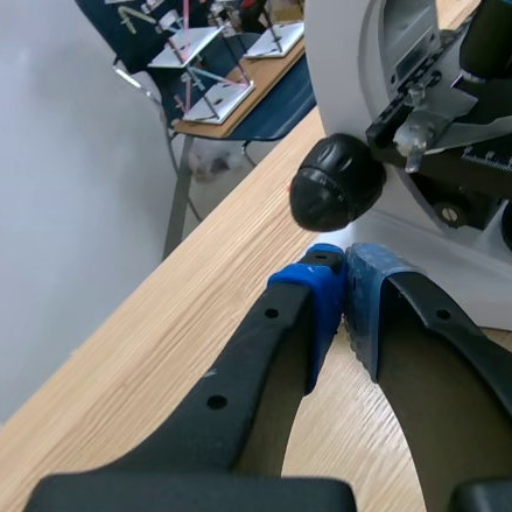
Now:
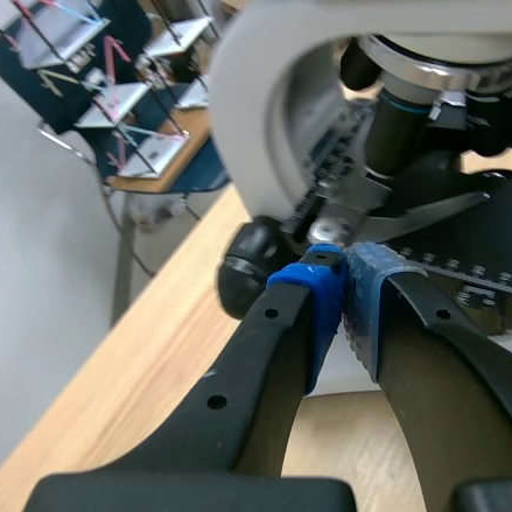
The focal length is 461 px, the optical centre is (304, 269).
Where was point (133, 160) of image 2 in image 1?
[199, 104]
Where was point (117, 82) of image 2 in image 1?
[190, 25]
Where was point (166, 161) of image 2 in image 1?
[230, 108]
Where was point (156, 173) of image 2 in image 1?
[220, 118]
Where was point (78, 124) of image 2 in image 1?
[150, 64]
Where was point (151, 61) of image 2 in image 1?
[223, 7]
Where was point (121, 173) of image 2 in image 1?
[186, 116]
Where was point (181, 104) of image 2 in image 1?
[249, 53]
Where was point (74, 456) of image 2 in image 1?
[133, 355]
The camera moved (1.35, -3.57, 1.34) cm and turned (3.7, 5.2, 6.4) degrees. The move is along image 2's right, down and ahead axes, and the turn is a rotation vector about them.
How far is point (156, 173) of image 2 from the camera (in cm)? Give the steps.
In image 1: (220, 118)
Lens distortion: small
With the camera's turn undone = (220, 118) rotated by (-3.7, -5.2, -6.4) degrees = (163, 160)
Disparity in y = 160 - 173 = -13 px
Pixels from centre = 160 - 269 = -109 px
Depth = (focal length * move down - pixels from centre * move ahead) / disparity = (461 * (-3.57) - (-109) * 1.34) / (-13) = (-1645.77 - (-146.06)) / (-13) = -1499.71 / (-13) = 115.4 cm
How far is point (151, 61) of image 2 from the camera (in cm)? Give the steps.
In image 1: (223, 7)
Lens distortion: small
With the camera's turn undone = (223, 7) rotated by (-3.7, -5.2, -6.4) degrees = (156, 52)
Disparity in y = 52 - 61 = -9 px, too small to triangulate
Estimated depth ~ 127.6 cm
